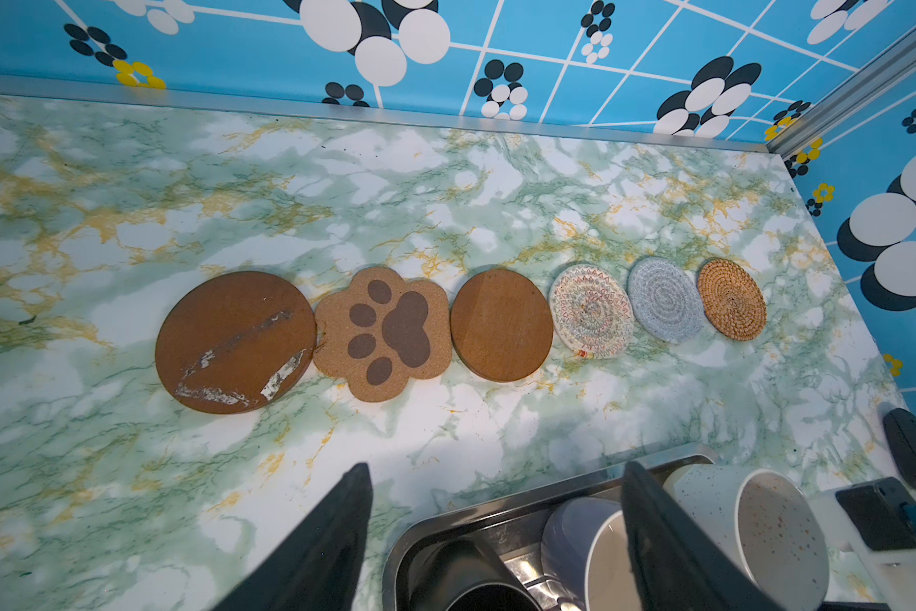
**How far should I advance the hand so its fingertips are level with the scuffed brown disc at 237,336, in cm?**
It's 17.3 centimetres.

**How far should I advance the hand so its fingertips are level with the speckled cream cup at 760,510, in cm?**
It's 12.6 centimetres.

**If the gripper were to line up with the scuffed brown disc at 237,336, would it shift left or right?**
For the scuffed brown disc at 237,336, it's left.

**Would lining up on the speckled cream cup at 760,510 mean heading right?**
yes

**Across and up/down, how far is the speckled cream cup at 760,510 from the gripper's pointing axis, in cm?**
Go 24.3 centimetres right and 21.9 centimetres down.

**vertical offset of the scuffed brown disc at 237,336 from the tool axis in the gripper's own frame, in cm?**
Go 7.4 centimetres down.

